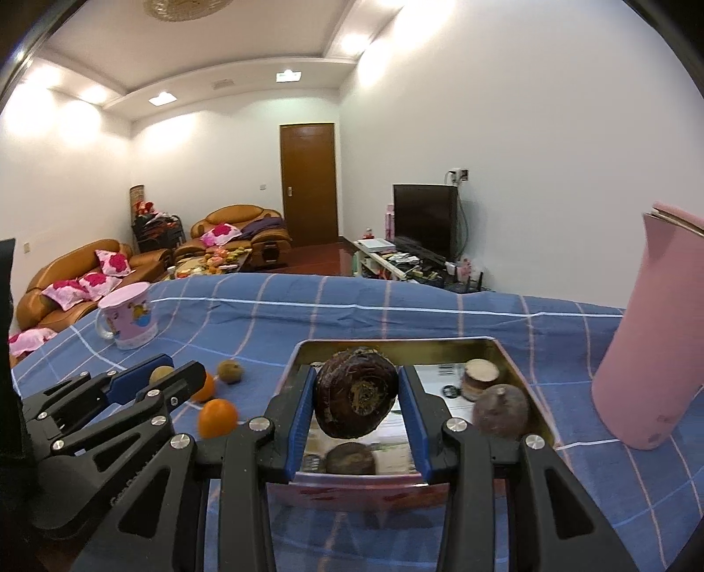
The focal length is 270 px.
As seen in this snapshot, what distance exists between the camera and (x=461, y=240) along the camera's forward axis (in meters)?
1.549

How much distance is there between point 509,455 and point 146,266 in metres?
3.452

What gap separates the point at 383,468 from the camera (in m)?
0.174

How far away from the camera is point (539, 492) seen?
0.042 metres

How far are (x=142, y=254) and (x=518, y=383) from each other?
3.999 m

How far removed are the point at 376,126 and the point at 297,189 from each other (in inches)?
74.61

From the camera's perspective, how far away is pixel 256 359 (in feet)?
1.006

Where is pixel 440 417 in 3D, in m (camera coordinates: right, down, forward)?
(0.028, 0.037, 0.079)

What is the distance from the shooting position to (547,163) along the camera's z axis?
83.7cm

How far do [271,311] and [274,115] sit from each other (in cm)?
442.7

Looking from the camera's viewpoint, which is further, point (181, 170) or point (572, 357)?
point (181, 170)

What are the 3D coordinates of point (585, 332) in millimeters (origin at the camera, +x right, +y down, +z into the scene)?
(289, 37, 246)

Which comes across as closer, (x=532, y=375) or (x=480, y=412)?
(x=480, y=412)

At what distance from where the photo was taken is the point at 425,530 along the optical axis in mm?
123

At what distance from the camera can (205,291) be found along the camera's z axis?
398mm

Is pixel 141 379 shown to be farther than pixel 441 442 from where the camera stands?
Yes

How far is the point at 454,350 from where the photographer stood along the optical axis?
0.857ft

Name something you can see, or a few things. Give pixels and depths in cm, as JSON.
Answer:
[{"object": "dull purplish round fruit", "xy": [500, 410], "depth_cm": 16.1}, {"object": "tin tray", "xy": [480, 350], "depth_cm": 25.8}, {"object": "dark brown ridged fruit", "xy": [355, 398], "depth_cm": 10.1}]
